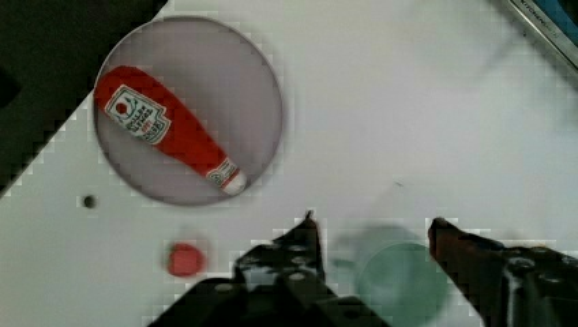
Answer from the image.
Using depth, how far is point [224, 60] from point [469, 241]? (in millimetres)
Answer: approximately 461 millimetres
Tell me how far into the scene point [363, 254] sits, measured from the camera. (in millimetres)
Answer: approximately 574 millimetres
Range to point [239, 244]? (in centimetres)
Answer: approximately 57.1 centimetres
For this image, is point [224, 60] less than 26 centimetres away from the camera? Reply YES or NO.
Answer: NO
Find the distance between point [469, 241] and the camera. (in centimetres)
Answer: approximately 14.6 centimetres
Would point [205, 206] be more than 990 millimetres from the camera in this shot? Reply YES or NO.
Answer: NO
